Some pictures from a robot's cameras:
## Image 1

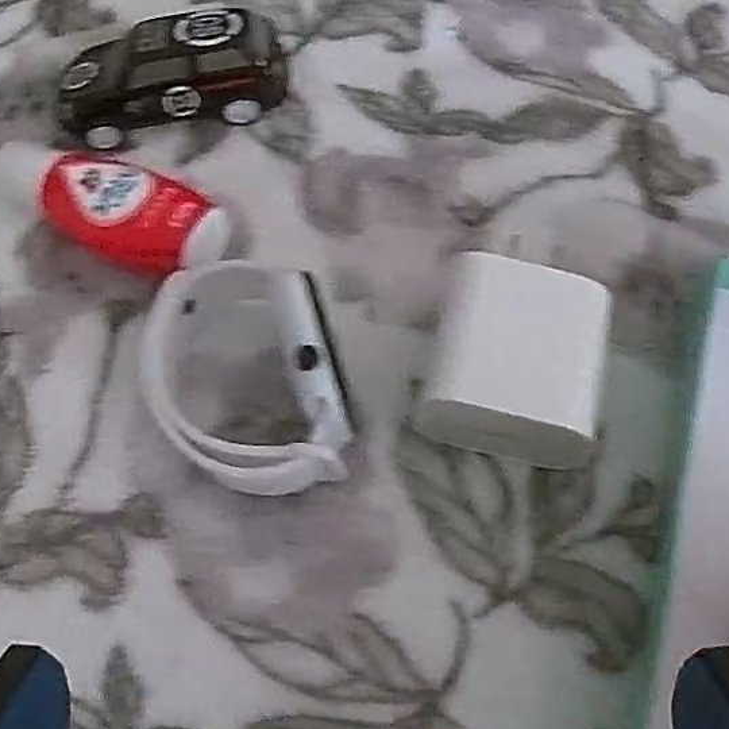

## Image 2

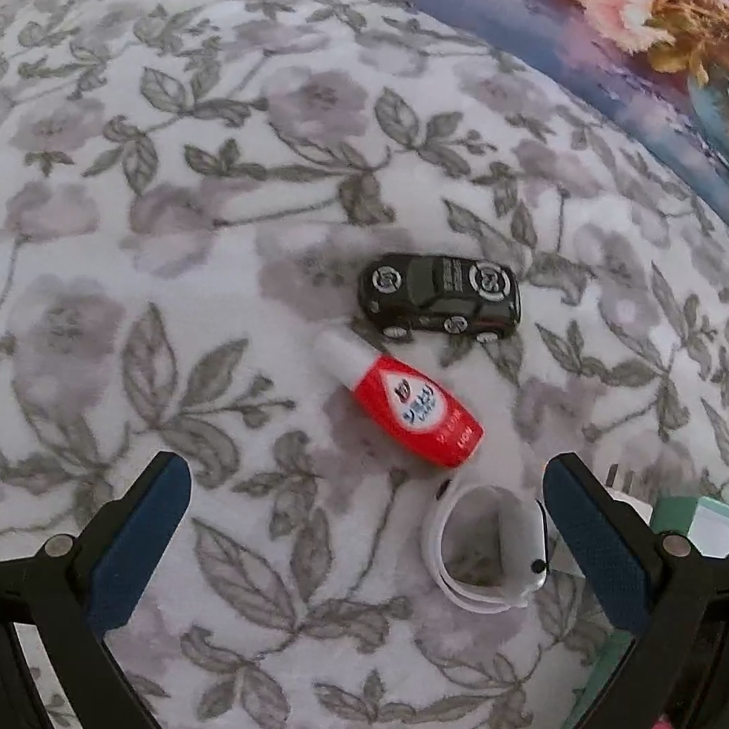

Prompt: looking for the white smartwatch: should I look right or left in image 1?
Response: left

